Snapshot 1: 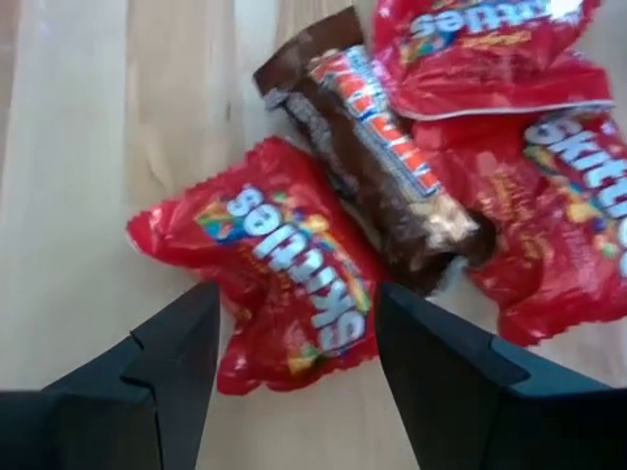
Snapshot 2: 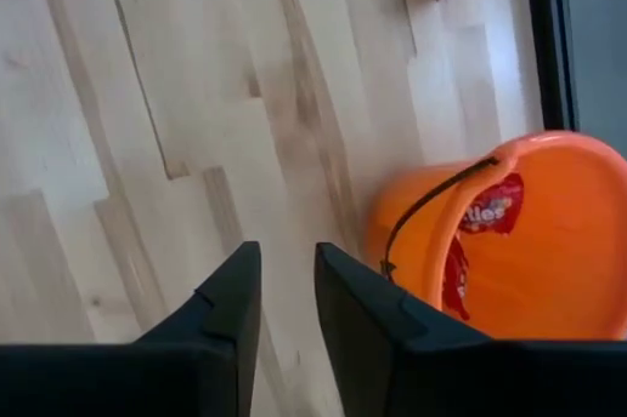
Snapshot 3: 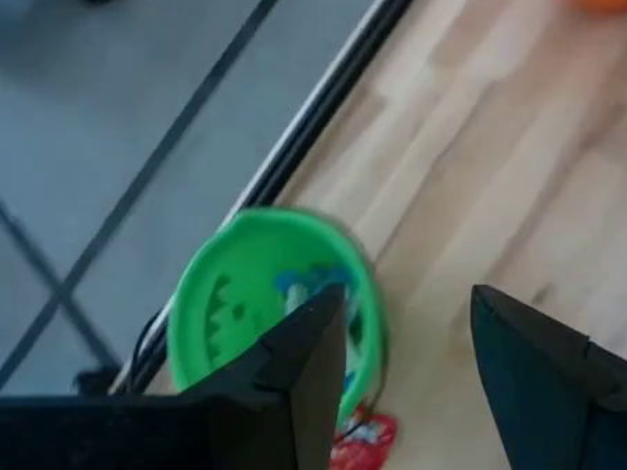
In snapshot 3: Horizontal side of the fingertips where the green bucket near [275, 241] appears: left
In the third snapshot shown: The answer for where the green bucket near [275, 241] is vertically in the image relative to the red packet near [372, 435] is up.
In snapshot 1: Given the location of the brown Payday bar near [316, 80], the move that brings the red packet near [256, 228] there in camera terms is 1 inch right, 2 inches up and 1 inch forward.
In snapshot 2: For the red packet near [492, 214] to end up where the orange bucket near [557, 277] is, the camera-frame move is 1 inch right, 2 inches down and 1 inch back.
